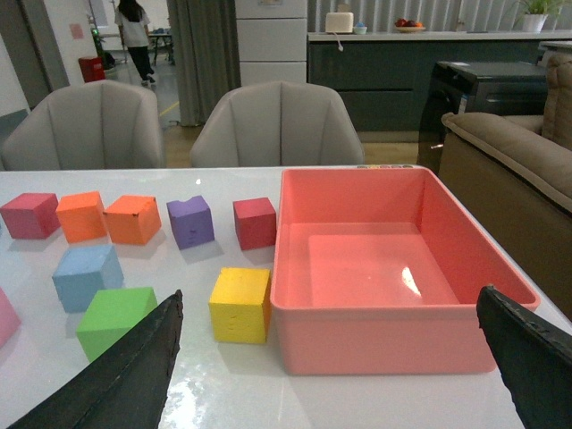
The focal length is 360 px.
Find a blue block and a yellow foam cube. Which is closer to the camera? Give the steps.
Blue block: pixel (90, 268), depth ≈ 43.4 cm
Yellow foam cube: pixel (239, 303), depth ≈ 37.8 cm
Compare the depths: 37.8 < 43.4
Closer to the camera: yellow foam cube
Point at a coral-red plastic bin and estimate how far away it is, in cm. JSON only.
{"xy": [384, 263], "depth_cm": 53.6}
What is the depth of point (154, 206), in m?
0.610
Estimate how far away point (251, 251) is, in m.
0.574
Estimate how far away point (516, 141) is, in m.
1.265
